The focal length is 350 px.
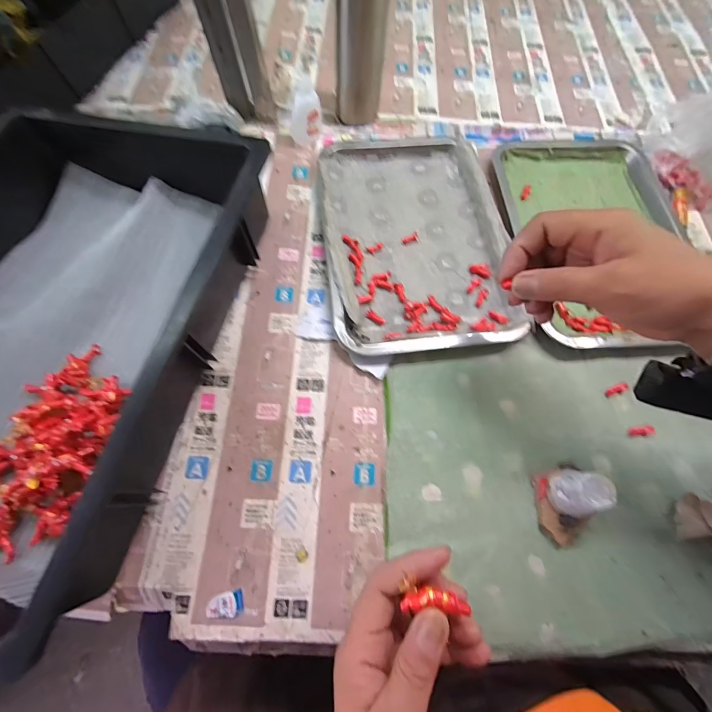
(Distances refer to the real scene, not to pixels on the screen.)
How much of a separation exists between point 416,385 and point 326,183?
0.914 ft

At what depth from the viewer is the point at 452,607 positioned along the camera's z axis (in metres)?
0.210

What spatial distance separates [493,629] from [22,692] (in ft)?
3.881

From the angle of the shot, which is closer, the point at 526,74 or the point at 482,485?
the point at 482,485

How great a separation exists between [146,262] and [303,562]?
13.69 inches

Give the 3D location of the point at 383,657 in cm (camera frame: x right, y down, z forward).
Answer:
(1.6, 18.0, 20.7)

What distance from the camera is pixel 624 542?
0.308 meters

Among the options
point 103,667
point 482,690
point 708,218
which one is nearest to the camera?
point 482,690

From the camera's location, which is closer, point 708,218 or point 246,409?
point 246,409

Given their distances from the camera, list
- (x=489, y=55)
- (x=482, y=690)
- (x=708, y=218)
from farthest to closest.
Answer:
(x=489, y=55), (x=708, y=218), (x=482, y=690)

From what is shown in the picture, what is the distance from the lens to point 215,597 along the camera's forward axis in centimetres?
28.5

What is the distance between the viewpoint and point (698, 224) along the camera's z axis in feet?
1.450

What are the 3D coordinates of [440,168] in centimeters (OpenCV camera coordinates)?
(11.5, -25.6, 47.3)

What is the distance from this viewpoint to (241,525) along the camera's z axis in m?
0.306

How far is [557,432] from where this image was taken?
0.345 meters

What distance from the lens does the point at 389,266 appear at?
0.414 m

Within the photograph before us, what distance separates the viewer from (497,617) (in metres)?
0.283

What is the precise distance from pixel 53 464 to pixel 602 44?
3.159 ft

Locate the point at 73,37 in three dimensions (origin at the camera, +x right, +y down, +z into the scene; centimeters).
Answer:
(-41.6, -46.8, 51.2)

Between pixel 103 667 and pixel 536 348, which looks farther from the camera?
pixel 103 667

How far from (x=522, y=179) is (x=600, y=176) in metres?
0.107

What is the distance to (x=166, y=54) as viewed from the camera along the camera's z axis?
57.5cm

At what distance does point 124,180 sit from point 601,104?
69.2 cm
